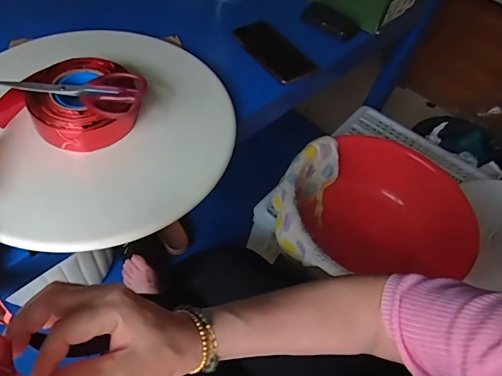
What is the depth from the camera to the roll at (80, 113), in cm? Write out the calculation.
Edges: (24, 93), (145, 92)
Physical size parallel to the image plane ≈ 16.6 cm
Size in the image = √((145 - 24)² + (93 - 92)²) = 121 px
Focal length ≈ 390 px
Distance from the camera = focal length × physical size / size in the image = 390 × 16.6 / 121 = 53.5 cm
